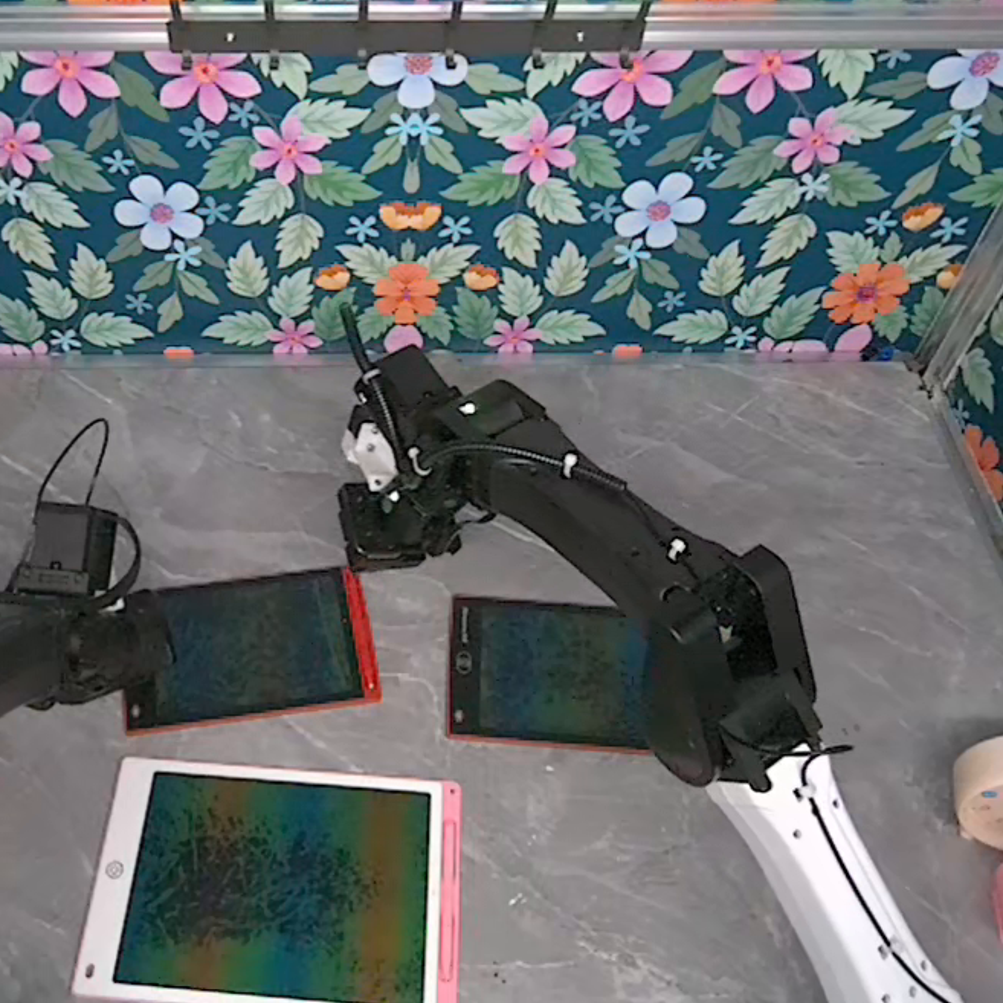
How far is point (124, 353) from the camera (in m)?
1.260
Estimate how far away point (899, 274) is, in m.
1.175
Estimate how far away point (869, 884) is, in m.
0.667
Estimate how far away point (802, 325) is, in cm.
123.6
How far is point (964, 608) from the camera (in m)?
1.032
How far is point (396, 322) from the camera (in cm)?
123.1
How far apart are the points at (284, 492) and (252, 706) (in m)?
0.245
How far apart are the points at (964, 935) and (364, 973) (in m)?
0.455
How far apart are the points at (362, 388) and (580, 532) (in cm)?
24.0
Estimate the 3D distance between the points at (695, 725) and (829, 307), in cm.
73.0
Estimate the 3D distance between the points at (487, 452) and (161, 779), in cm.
40.0
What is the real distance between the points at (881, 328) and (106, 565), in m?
0.905
